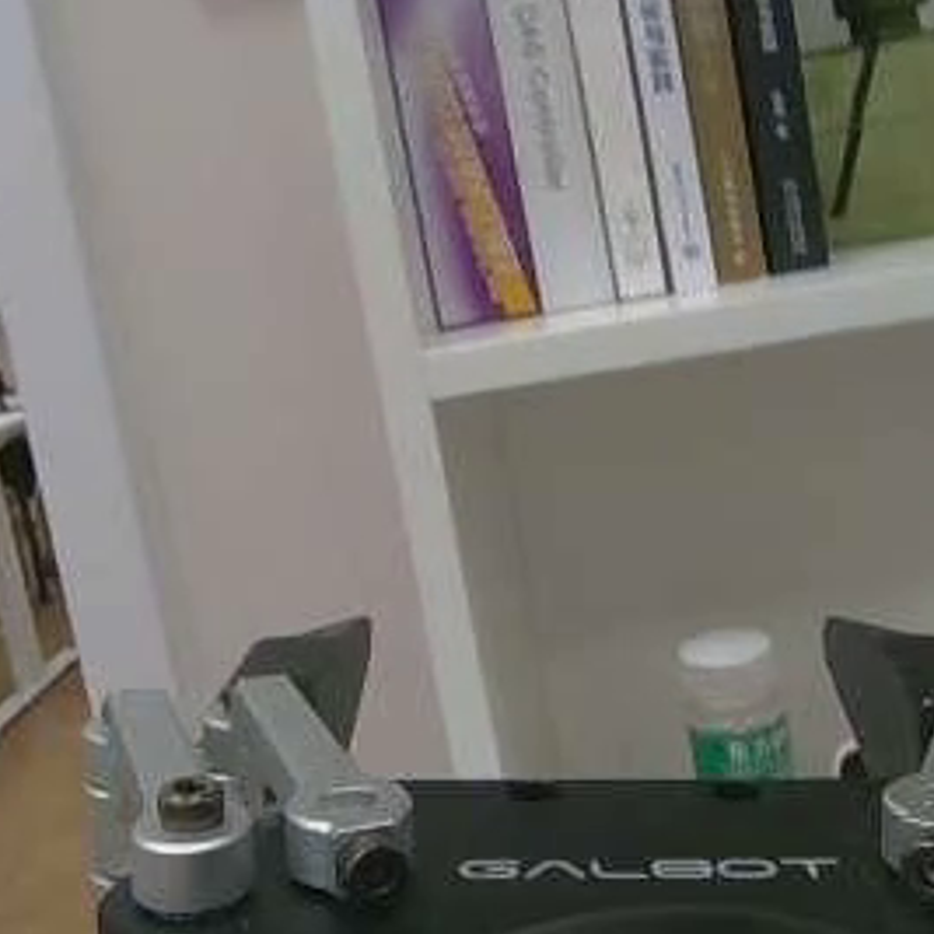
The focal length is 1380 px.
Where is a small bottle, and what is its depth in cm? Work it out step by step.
Location: (743, 736)
Edges: (686, 713), (779, 700)
Size in the image = √((779 − 686)² + (713 − 700)²) = 94 px
Real size ≈ 3.8 cm
Depth = focal length × real size ÷ size in the image = 1380 × 3.8 ÷ 94 = 55.8 cm
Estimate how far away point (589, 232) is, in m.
0.558
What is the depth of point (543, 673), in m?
0.773
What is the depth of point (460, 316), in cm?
56.9
